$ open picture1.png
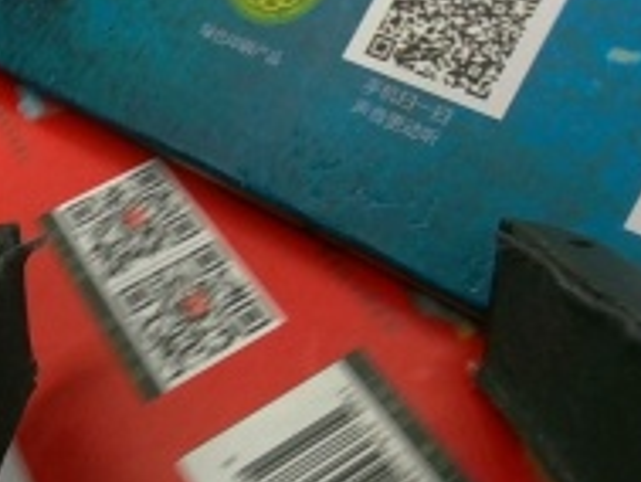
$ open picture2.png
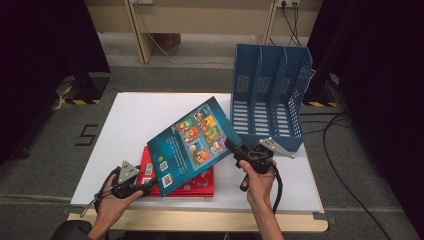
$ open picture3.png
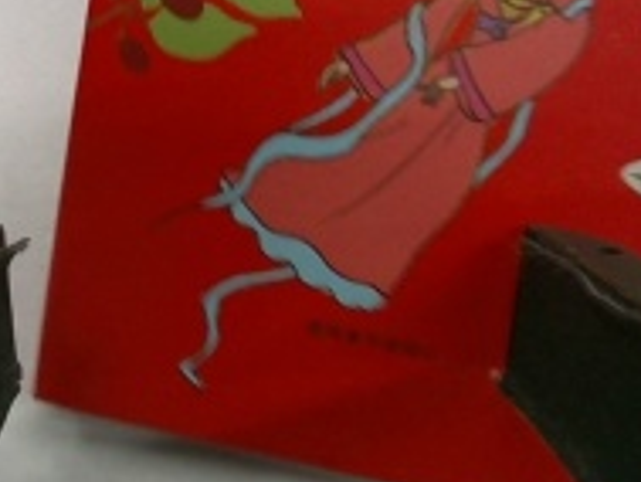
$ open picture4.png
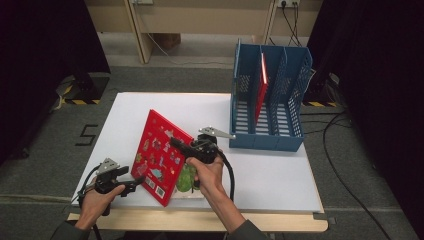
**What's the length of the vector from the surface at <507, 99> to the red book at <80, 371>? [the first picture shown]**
80 mm

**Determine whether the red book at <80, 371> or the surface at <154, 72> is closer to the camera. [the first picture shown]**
the red book at <80, 371>

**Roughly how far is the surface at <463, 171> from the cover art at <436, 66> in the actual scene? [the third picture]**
19 mm

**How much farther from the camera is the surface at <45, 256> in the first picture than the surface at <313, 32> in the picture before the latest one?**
23 mm

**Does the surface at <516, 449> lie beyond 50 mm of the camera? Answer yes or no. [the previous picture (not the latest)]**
yes

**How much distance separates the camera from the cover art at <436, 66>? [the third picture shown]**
106 mm

